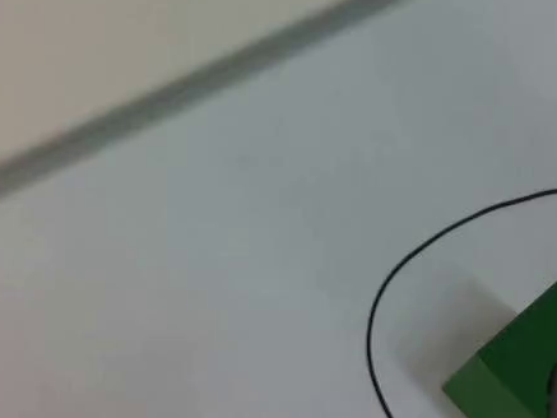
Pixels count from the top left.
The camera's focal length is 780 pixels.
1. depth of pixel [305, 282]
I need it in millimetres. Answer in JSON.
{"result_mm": 330}
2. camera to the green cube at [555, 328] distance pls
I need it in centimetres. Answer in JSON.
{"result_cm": 27.1}
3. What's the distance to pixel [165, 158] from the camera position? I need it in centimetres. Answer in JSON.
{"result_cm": 35.1}
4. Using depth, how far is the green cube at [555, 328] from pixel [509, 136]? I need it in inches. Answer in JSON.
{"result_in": 4.7}
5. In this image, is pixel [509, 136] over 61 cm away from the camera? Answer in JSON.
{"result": false}
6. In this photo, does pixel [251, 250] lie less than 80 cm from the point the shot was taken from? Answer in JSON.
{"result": true}
